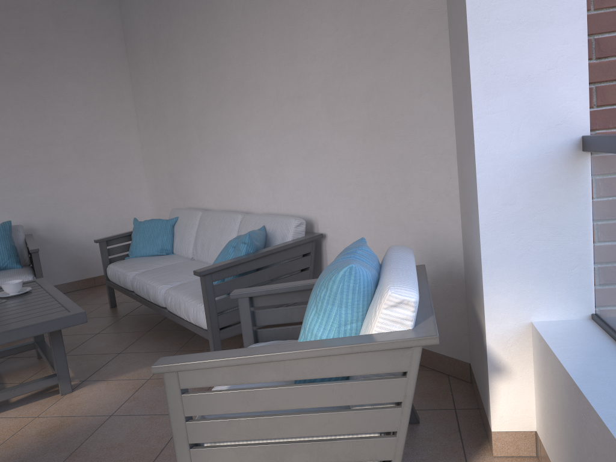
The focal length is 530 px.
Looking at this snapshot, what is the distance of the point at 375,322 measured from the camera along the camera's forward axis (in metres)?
1.46

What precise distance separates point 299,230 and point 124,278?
64.8 inches

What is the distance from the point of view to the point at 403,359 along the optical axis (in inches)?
54.9

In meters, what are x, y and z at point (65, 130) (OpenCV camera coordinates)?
(-2.37, -0.98, 5.21)

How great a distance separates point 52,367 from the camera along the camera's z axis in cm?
297

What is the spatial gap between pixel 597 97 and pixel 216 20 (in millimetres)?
2893

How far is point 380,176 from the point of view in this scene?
2.73 m

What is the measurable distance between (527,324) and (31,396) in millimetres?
2556

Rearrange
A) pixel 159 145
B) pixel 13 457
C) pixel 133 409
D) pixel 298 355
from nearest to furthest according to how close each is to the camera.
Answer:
pixel 298 355 → pixel 13 457 → pixel 133 409 → pixel 159 145

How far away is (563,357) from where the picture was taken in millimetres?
1503

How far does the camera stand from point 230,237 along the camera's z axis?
3.70 m

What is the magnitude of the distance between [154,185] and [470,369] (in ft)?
13.2

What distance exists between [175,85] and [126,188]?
1.47 m

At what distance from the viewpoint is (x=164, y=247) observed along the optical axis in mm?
4419

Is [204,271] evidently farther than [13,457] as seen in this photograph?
Yes

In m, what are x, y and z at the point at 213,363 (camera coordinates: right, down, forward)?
(-0.26, 0.37, 1.48)

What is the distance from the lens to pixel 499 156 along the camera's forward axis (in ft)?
5.68

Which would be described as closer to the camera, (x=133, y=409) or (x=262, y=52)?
(x=133, y=409)

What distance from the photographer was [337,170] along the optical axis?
3.01m

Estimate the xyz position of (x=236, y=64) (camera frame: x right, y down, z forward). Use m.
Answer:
(-0.50, -1.16, 3.72)

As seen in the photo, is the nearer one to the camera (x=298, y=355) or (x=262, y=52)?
(x=298, y=355)

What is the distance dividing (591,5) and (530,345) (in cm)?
110

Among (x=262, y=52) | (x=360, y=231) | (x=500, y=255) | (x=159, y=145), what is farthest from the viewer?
(x=159, y=145)
